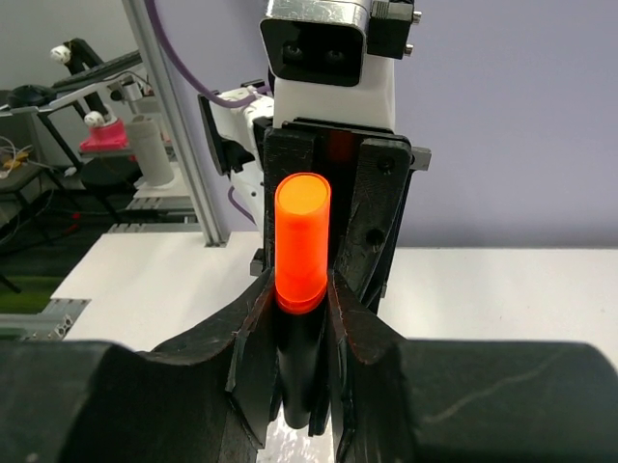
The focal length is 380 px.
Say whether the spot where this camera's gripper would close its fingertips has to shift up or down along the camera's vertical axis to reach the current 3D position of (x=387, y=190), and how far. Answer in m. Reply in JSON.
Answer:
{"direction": "up", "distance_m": 0.036}

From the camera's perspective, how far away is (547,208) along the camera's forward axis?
2.470ft

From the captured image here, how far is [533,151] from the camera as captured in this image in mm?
685

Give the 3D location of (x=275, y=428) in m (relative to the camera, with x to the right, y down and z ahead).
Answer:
(-0.057, 0.273, 0.514)

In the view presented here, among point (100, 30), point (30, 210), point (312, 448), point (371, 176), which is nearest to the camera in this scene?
point (371, 176)

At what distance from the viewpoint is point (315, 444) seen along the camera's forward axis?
1.615ft

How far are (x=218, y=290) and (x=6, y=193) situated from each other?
2007mm

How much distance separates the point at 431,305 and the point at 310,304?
59.5cm

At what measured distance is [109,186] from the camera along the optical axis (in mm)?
1543

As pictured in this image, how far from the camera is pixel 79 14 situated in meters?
1.748

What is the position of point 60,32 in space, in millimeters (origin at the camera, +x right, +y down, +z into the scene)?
(-1235, -944, 1800)

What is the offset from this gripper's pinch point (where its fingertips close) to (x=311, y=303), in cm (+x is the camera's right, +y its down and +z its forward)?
(0.4, 0.4, -3.2)

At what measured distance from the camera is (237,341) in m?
0.078

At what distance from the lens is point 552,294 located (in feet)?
2.162

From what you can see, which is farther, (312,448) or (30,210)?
(30,210)

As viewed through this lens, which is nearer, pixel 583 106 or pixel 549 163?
pixel 583 106

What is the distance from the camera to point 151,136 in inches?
39.65

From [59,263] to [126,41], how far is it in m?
1.223

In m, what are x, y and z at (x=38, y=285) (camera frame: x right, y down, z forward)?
(-1.441, 0.296, 1.932)

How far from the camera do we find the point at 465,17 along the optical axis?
567mm

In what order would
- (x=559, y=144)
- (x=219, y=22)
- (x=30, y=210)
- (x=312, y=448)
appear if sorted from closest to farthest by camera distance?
(x=312, y=448), (x=219, y=22), (x=559, y=144), (x=30, y=210)

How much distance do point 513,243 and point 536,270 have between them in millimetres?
114

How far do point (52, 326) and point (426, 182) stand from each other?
74.8 centimetres

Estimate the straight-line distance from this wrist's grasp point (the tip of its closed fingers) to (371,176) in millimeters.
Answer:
53

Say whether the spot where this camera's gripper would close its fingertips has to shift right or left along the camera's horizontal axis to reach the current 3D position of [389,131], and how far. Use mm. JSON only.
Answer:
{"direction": "right", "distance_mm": 40}

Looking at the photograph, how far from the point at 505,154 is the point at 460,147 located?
0.282ft

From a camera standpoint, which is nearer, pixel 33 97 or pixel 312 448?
pixel 312 448
